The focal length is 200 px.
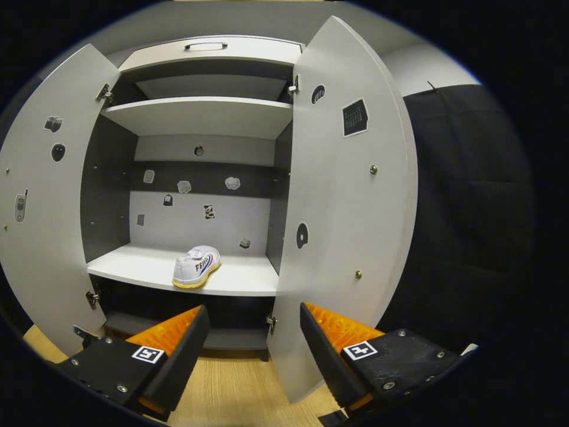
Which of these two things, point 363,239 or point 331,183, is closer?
point 363,239

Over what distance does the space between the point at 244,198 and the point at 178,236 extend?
0.251 metres

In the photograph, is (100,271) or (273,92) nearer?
(100,271)

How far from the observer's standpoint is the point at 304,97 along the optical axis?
0.264 m

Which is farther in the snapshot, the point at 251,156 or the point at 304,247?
the point at 251,156

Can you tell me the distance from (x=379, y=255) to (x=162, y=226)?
586mm

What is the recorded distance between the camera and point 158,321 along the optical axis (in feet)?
1.084

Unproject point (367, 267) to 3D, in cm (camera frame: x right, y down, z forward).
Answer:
(6.6, 4.5, 13.1)

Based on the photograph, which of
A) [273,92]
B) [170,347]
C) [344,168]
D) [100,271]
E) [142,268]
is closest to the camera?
[170,347]

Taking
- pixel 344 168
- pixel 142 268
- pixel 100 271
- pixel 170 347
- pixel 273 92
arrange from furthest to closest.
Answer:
pixel 273 92, pixel 142 268, pixel 100 271, pixel 344 168, pixel 170 347

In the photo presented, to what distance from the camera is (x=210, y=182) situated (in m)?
0.534

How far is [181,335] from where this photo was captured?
0.082 metres

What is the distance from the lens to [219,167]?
538 mm

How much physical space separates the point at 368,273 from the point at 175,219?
0.554 meters

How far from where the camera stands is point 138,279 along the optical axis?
10.12 inches

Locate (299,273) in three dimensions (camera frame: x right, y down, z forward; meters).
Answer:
(0.022, 0.092, 0.249)

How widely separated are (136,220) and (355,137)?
2.058ft

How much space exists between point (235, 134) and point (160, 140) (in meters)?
0.249

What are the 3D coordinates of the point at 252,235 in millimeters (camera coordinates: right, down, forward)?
(-99, 77, 586)

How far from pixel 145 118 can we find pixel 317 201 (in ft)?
1.553

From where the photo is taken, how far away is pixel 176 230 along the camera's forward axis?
0.516m

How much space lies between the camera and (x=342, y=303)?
0.149 m

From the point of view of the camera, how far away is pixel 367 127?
0.446 ft
